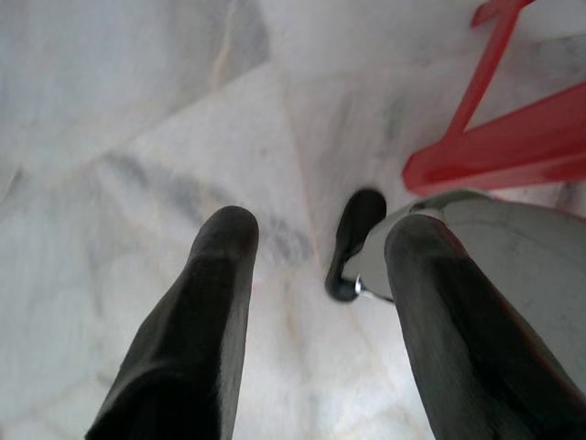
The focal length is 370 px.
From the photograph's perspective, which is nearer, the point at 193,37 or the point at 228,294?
the point at 228,294

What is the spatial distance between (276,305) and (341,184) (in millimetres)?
240

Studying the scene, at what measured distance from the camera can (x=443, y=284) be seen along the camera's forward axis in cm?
7.2

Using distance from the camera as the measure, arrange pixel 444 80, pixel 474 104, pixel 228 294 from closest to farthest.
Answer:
pixel 228 294
pixel 474 104
pixel 444 80

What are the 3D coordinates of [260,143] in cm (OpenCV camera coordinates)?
(-6.1, -13.1, 64.0)

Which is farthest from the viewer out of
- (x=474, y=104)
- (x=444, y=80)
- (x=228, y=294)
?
(x=444, y=80)

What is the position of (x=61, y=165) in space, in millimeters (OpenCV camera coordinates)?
(-414, -96, 653)

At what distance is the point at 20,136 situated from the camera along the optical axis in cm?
65.1

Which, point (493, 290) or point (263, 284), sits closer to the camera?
point (493, 290)

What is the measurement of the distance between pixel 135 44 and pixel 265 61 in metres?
0.228

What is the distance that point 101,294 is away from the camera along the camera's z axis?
66.8 centimetres

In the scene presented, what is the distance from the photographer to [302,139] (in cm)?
63.8

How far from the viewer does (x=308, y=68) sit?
0.630 m

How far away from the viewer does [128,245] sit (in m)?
0.660

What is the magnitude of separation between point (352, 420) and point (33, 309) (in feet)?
2.011

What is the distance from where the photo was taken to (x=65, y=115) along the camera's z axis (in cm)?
64.7

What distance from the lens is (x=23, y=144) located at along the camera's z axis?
652 mm

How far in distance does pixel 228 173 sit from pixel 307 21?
0.289 meters

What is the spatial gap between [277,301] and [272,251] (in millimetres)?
88

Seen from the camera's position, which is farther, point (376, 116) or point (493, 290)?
point (376, 116)

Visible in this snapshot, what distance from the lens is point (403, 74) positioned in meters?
0.626

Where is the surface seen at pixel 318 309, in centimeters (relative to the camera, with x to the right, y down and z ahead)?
(3.9, 15.7, 65.6)

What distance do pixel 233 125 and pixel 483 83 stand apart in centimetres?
38.7
